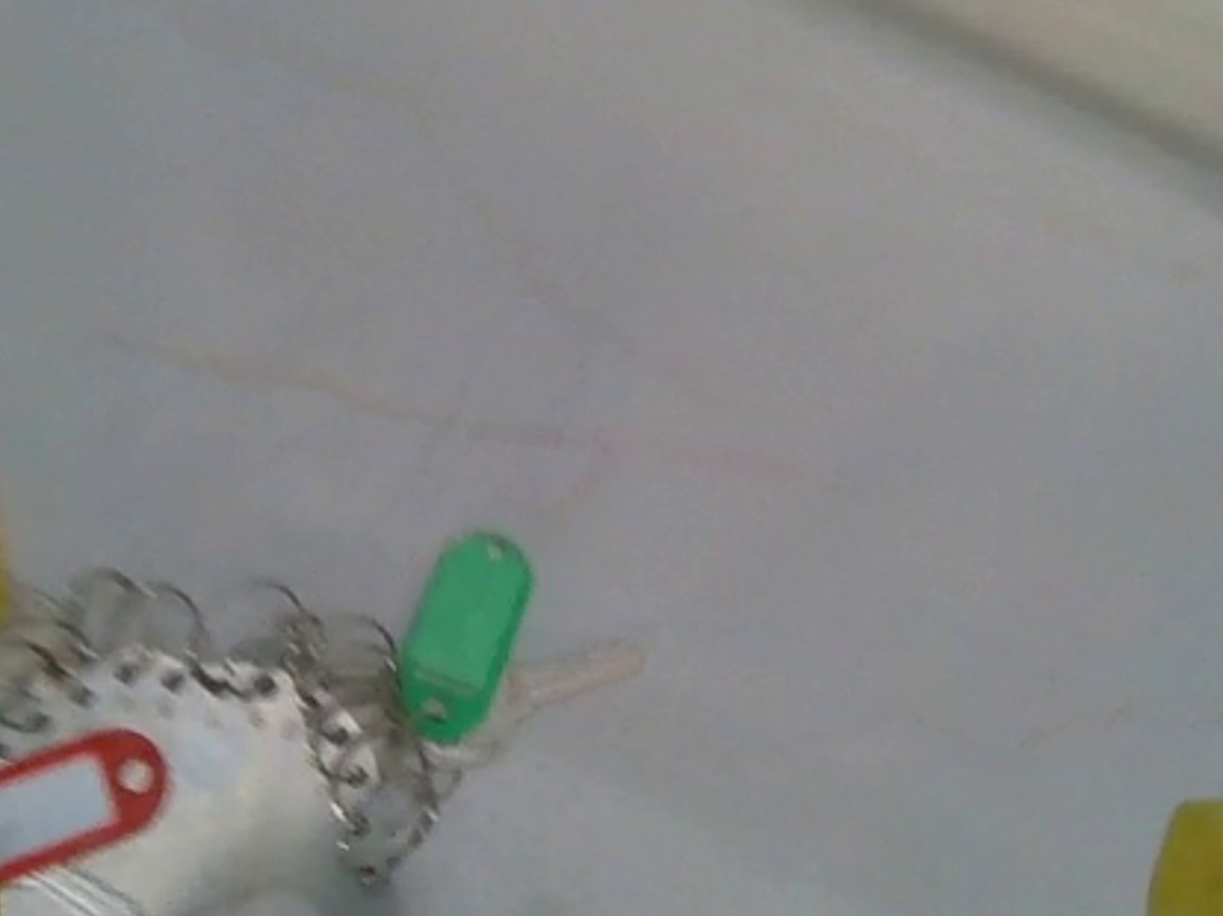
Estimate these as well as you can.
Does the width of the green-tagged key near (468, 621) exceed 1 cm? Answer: yes
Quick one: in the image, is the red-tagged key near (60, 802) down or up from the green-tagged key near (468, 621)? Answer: down
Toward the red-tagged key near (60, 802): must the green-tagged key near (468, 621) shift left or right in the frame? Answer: left
